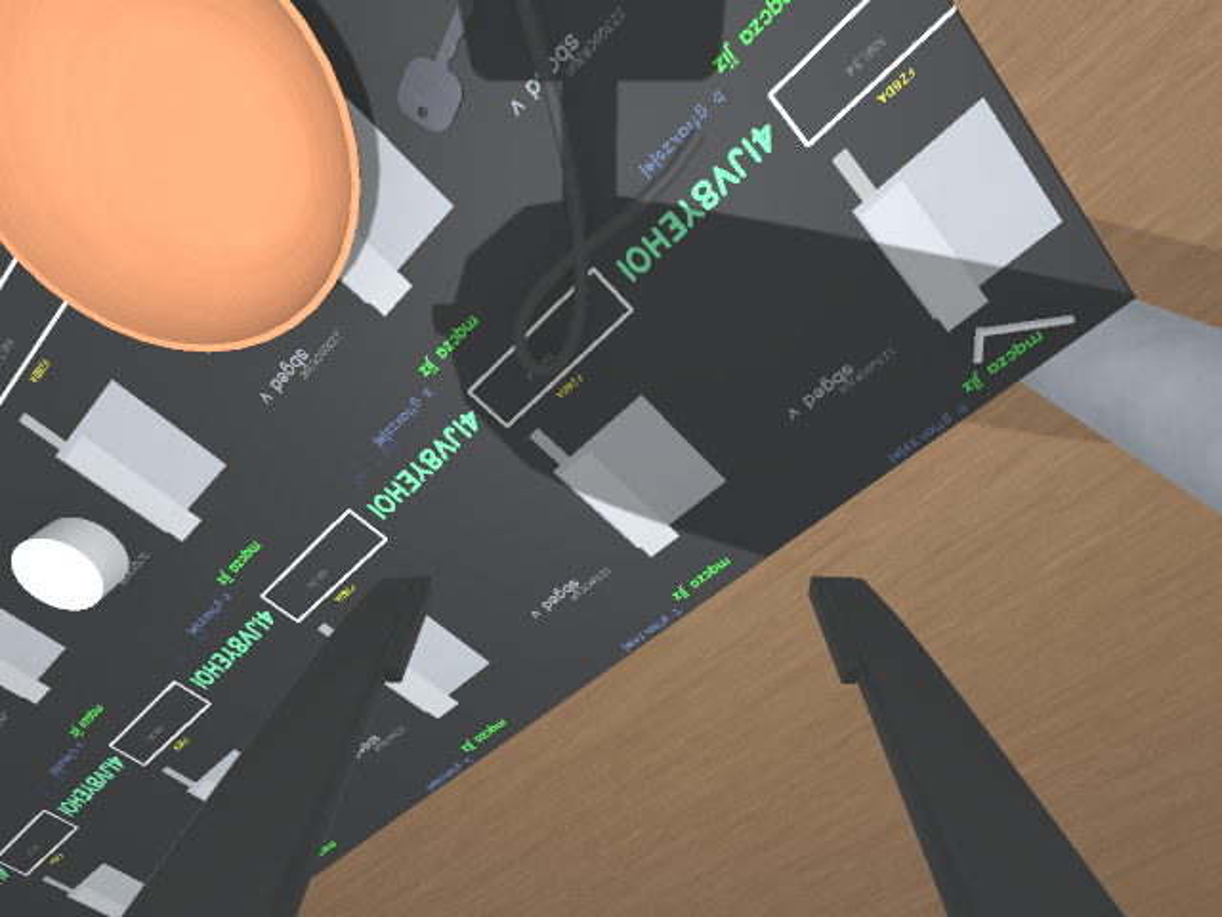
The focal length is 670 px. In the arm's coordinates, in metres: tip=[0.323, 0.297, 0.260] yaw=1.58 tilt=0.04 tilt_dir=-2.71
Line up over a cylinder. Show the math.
Cylinder: at (69, 564)
Going straight down, the gripper lands at: (626, 309)
Offset right in the picture ≈ -0.296 m
Offset up in the picture ≈ -0.130 m
Picture right, in the arm's axes = (cos(yaw), sin(yaw)) = (cos(1.58), sin(1.58)) = (-0.009, 1.000)
Picture up, in the arm's axes = (-sin(yaw), cos(yaw)) = (-1.000, -0.009)
Move = offset right · picture right + offset up · picture up = -0.296 · (-0.009, 1.000) + (-0.130) · (-1.000, -0.009) = (0.133, -0.295) m
New position = tip + move = (0.323, 0.297) + (0.133, -0.295) = (0.456, 0.002) m
Length of the move = √(0.133² + (-0.295)²) = 0.324 m
Lined up before the move (within 0.02 m)? 0.324 ≥ 0.02, so no
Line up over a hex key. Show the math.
Hex key: at (1014, 329)
Going straight down, the gripper lands at: (626, 309)
Offset right in the picture ≈ 0.176 m
Offset up in the picture ≈ -0.010 m
Picture right, in the arm's axes = (cos(yaw), sin(yaw)) = (cos(1.58), sin(1.58)) = (-0.009, 1.000)
Picture up, in the arm's axes = (-sin(yaw), cos(yaw)) = (-1.000, -0.009)
Move = offset right · picture right + offset up · picture up = 0.176 · (-0.009, 1.000) + (-0.010) · (-1.000, -0.009) = (0.008, 0.176) m
New position = tip + move = (0.323, 0.297) + (0.008, 0.176) = (0.331, 0.473) m
Length of the move = √(0.008² + 0.176²) = 0.176 m
Lined up before the move (within 0.02 m)? 0.176 ≥ 0.02, so no
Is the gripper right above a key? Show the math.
Key: at (436, 79)
Going straight down, the gripper lands at: (626, 309)
Offset right in the picture ≈ -0.075 m
Offset up in the picture ≈ 0.093 m
Picture right, in the arm's axes = (cos(yaw), sin(yaw)) = (cos(1.58), sin(1.58)) = (-0.009, 1.000)
Picture up, in the arm's axes = (-sin(yaw), cos(yaw)) = (-1.000, -0.009)
Move = offset right · picture right + offset up · picture up = -0.075 · (-0.009, 1.000) + 0.093 · (-1.000, -0.009) = (-0.092, -0.076) m
New position = tip + move = (0.323, 0.297) + (-0.092, -0.076) = (0.231, 0.221) m
Length of the move = √((-0.092)² + (-0.076)²) = 0.119 m
Lined up (within 0.02 m)? 0.119 ≥ 0.02, so no
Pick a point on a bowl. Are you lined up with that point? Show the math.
Bowl: at (176, 165)
Going straight down, the gripper lands at: (626, 309)
Offset right in the picture ≈ -0.189 m
Offset up in the picture ≈ 0.063 m
Picture right, in the arm's axes = (cos(yaw), sin(yaw)) = (cos(1.58), sin(1.58)) = (-0.009, 1.000)
Picture up, in the arm's axes = (-sin(yaw), cos(yaw)) = (-1.000, -0.009)
Move = offset right · picture right + offset up · picture up = -0.189 · (-0.009, 1.000) + 0.063 · (-1.000, -0.009) = (-0.061, -0.190) m
New position = tip + move = (0.323, 0.297) + (-0.061, -0.190) = (0.262, 0.107) m
Length of the move = √((-0.061)² + (-0.190)²) = 0.200 m
Lined up (within 0.02 m)? 0.200 ≥ 0.02, so no
